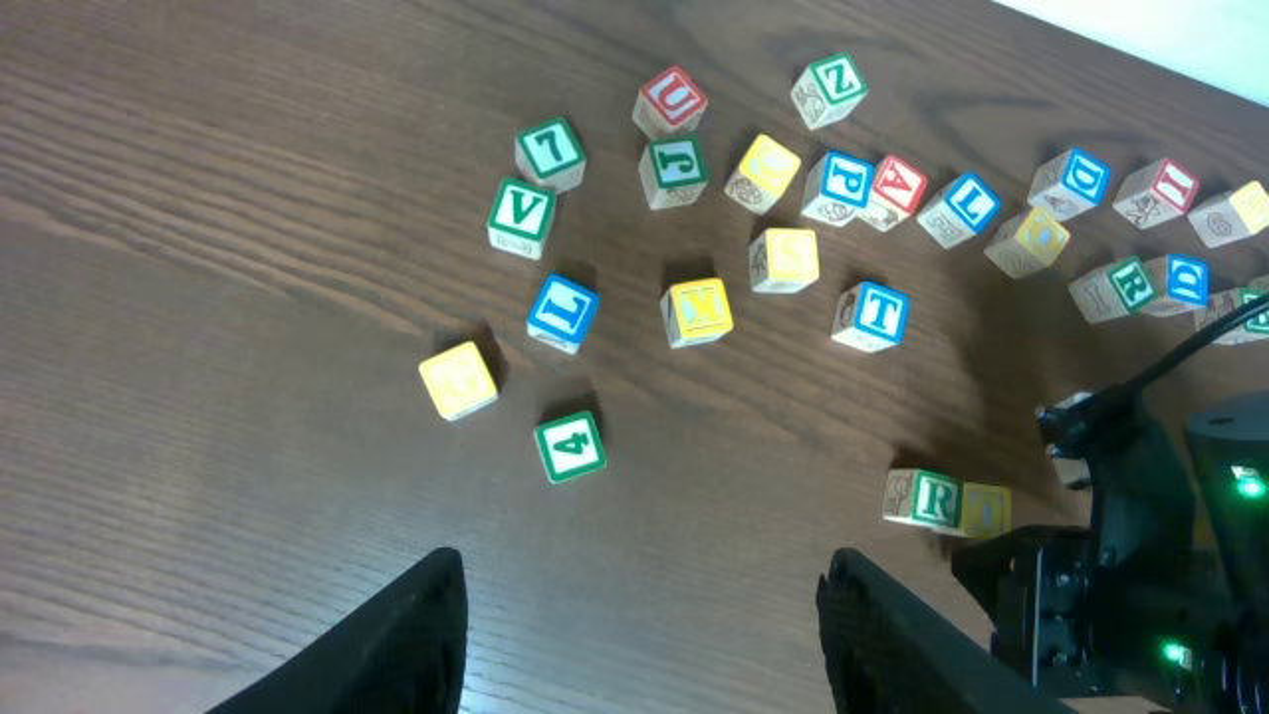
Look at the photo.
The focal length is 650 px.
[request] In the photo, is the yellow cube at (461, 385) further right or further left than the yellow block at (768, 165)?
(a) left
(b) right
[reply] a
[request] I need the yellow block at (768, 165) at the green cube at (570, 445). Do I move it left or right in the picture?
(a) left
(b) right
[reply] a
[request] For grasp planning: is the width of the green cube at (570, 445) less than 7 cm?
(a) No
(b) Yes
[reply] b
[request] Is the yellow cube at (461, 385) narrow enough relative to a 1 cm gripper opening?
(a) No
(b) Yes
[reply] a
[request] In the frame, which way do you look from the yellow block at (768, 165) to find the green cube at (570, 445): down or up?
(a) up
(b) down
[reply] b
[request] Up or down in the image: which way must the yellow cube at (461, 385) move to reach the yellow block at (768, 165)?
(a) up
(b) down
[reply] a
